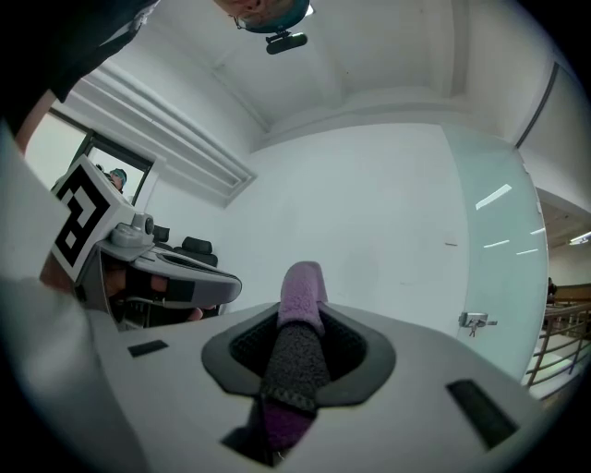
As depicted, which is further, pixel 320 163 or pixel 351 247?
pixel 320 163

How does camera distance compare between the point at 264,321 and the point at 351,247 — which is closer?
the point at 264,321

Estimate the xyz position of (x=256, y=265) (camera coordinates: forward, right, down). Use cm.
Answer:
(123.0, -39.9, 28.2)

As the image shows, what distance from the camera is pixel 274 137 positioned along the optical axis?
187.2cm

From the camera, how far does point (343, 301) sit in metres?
0.818

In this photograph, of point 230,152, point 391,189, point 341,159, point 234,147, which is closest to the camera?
point 391,189

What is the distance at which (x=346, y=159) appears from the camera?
1095 mm

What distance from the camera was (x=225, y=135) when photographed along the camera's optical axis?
1540mm

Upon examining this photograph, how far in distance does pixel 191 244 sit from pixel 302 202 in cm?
131.2

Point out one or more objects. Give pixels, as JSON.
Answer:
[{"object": "cloth", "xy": [302, 287]}]

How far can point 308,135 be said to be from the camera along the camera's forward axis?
1.415 m

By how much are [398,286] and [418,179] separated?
760 mm

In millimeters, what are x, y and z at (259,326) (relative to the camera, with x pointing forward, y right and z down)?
(72, -24, 54)

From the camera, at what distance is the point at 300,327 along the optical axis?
0.076 m

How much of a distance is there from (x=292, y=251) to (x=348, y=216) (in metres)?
0.506

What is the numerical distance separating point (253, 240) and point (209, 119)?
171.0 cm

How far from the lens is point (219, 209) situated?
168.9cm

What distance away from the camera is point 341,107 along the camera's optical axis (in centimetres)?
146.1
